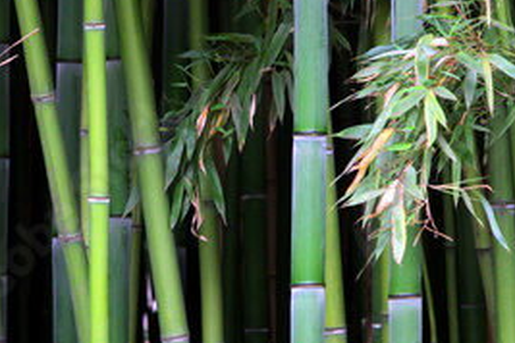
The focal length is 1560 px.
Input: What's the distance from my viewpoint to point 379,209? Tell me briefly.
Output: The range from the camera to point 379,209 is 2287 millimeters.
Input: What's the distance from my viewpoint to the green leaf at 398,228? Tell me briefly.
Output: The range from the camera to the green leaf at 398,228 is 2261 millimeters.
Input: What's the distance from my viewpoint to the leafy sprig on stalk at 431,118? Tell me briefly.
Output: The range from the camera to the leafy sprig on stalk at 431,118 is 2257 millimeters.
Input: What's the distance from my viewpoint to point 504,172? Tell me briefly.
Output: The range from the camera to point 504,172 is 2513 millimeters.
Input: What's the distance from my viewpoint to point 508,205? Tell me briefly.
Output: The range from the camera to point 508,205 is 2520 millimeters.
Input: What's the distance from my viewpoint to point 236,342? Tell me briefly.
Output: The range from the camera to point 236,342 is 3165 millimeters.
